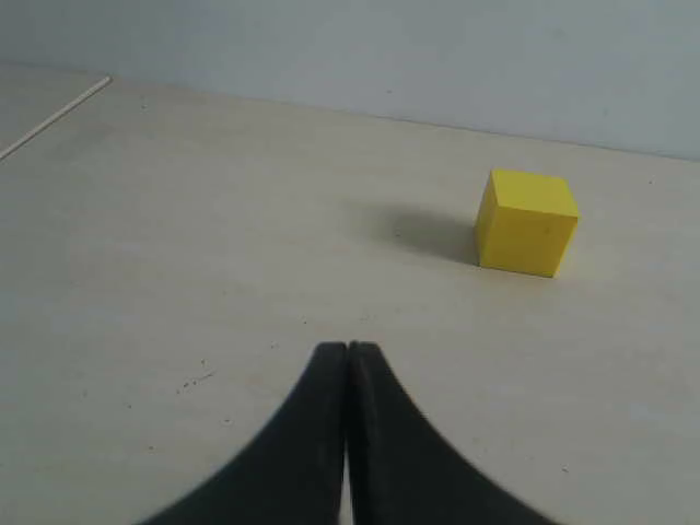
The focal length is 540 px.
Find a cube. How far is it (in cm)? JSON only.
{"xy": [525, 221], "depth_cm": 40.4}
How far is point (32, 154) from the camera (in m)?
0.523
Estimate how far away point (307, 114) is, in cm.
64.7
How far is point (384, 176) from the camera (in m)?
0.539
